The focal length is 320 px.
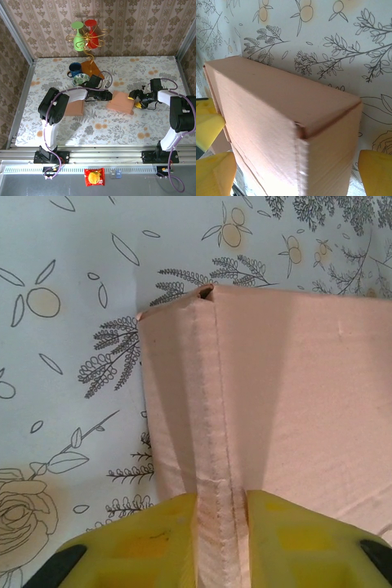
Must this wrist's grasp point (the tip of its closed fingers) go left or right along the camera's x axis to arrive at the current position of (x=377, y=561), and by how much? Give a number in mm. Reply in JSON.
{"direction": "right", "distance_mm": 25}

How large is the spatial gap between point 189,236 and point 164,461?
0.298 ft

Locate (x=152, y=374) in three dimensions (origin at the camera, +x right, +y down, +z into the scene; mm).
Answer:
(-15, -6, 109)

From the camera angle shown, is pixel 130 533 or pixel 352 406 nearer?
pixel 130 533

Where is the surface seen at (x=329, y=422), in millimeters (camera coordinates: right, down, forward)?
(50, 11, 116)

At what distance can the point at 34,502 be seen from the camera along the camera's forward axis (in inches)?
3.80

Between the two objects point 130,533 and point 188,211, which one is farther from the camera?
point 188,211

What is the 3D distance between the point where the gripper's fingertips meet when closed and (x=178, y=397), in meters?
0.036

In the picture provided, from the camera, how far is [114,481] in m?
0.111

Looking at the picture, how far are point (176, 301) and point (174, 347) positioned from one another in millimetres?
13

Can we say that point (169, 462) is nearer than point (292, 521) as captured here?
No

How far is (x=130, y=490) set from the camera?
4.50 inches

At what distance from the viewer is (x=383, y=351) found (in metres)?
0.139

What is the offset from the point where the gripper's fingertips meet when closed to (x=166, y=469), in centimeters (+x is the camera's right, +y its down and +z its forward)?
(-1.8, -0.8, 1.7)

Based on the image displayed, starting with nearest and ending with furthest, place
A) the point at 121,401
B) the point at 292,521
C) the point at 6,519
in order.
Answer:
the point at 292,521
the point at 6,519
the point at 121,401

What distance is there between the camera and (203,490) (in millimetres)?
90

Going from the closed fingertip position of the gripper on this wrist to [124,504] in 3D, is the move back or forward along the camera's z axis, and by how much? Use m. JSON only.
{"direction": "forward", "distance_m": 0.020}

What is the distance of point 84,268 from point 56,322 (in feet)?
0.069

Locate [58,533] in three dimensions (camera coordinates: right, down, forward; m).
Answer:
(-0.042, 0.044, 0.100)

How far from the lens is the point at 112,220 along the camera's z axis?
11.2cm

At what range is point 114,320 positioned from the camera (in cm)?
11.2

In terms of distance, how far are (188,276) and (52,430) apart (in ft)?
0.257

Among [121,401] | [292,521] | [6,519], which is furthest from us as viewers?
[121,401]

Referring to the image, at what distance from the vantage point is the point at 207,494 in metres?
0.089

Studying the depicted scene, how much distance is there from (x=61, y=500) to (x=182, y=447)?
0.041m

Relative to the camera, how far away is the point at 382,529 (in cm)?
13.8

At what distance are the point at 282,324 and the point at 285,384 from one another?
0.019 meters
